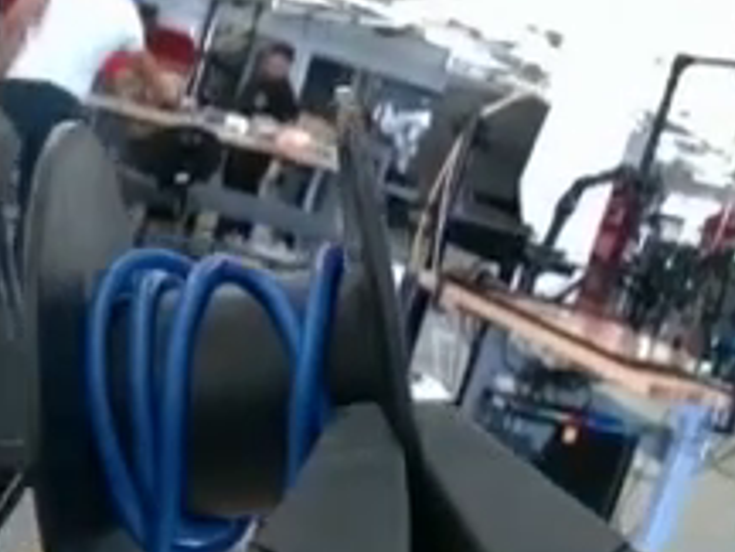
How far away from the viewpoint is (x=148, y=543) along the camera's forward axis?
0.408 feet

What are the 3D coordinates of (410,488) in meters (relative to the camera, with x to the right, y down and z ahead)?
(0.003, 0.017, 0.088)

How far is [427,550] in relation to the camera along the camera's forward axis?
0.09m

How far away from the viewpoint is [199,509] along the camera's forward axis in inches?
4.94

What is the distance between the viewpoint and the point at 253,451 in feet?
0.40

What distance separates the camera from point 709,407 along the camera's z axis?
331.4 cm

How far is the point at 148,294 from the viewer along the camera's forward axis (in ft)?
0.40

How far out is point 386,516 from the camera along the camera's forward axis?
0.08m

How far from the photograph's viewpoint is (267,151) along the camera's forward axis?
4957mm

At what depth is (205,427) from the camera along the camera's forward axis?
0.12 m
